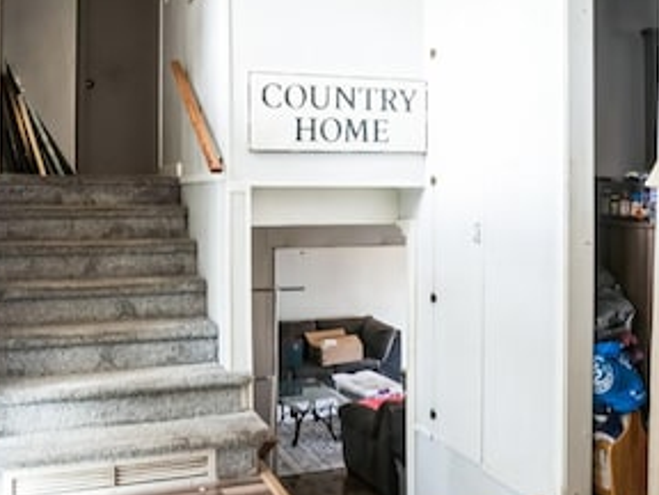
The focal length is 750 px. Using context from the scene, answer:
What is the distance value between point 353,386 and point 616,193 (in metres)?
4.24

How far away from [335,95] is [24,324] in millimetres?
2118

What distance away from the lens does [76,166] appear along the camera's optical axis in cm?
720

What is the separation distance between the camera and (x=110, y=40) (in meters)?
7.78

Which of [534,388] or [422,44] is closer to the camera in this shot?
[534,388]

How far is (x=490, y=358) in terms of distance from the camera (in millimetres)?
3799

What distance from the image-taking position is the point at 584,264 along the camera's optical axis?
3205mm

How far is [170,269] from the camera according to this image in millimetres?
4726

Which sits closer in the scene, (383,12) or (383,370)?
(383,12)

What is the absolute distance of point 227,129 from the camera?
4064 mm

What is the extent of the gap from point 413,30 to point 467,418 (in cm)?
221

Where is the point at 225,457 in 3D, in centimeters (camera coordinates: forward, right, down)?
(370, -49, 99)

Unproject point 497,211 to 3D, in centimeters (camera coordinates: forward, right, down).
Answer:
(368, 84, -18)

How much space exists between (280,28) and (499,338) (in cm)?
204

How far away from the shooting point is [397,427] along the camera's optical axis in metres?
5.68

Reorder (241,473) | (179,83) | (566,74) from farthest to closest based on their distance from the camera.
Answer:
(179,83) > (241,473) > (566,74)

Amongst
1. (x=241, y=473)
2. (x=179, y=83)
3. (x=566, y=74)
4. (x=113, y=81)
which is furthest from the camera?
(x=113, y=81)

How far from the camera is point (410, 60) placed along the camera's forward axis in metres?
4.31

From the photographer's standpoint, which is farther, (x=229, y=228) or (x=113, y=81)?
(x=113, y=81)

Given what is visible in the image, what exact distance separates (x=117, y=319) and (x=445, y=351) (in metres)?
1.87

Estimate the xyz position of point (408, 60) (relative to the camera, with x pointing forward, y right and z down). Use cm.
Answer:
(431, 47, -109)

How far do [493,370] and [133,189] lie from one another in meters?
2.77

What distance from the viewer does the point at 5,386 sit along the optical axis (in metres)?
3.76
